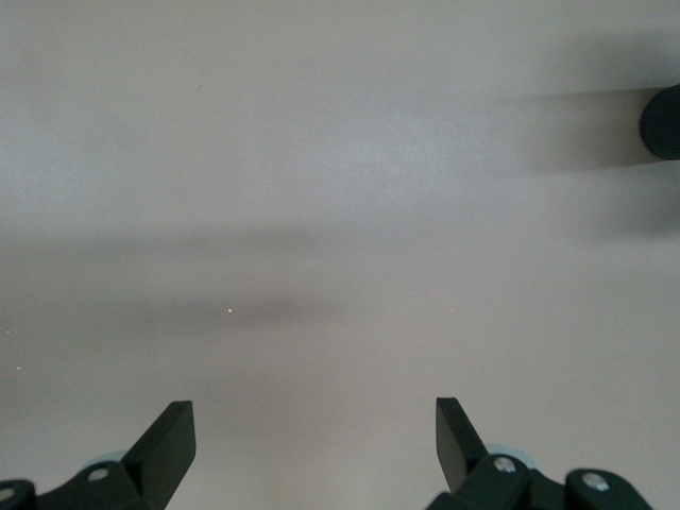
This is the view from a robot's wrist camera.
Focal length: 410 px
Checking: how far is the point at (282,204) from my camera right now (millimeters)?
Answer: Close to 559 millimeters.
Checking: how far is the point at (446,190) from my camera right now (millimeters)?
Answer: Close to 560 millimeters.
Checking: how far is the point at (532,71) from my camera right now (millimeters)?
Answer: Close to 538 millimeters.
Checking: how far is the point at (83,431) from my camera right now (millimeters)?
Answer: Close to 605 millimeters.
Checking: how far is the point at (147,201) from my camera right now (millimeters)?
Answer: Close to 556 millimeters.
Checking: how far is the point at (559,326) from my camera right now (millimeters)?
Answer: Close to 591 millimeters.
